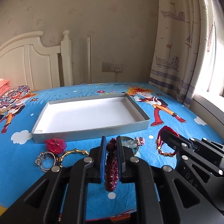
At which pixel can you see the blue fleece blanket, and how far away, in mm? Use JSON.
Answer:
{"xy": [95, 204], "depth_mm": 114}

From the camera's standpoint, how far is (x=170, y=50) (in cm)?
50.5

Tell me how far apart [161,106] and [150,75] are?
1.284 ft

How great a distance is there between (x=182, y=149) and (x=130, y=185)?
0.341 ft

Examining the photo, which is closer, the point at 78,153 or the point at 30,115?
the point at 78,153

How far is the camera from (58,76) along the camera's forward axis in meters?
0.822

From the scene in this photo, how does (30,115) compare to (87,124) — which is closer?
(87,124)

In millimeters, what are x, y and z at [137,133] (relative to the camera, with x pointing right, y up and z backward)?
(63, -55, -257)

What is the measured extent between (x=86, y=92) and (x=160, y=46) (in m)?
0.554

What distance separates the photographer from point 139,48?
0.782 meters

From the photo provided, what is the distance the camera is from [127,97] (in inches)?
15.29

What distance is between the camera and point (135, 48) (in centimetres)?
78.0

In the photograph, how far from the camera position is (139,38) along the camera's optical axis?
28.89 inches

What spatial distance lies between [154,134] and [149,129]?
0.073ft

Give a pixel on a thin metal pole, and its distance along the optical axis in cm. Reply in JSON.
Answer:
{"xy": [88, 60], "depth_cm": 74.0}

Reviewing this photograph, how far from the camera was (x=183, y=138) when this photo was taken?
0.397 feet

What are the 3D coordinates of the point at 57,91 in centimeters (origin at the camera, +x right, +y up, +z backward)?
(-27.6, 10.8, -48.6)

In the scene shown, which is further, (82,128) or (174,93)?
(174,93)

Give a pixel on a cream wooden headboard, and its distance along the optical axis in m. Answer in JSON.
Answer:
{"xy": [30, 62], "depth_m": 0.711}

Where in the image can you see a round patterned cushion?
(12,99)

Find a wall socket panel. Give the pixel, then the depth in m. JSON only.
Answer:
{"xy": [111, 66], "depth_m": 0.858}

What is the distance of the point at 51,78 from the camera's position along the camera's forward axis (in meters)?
0.824
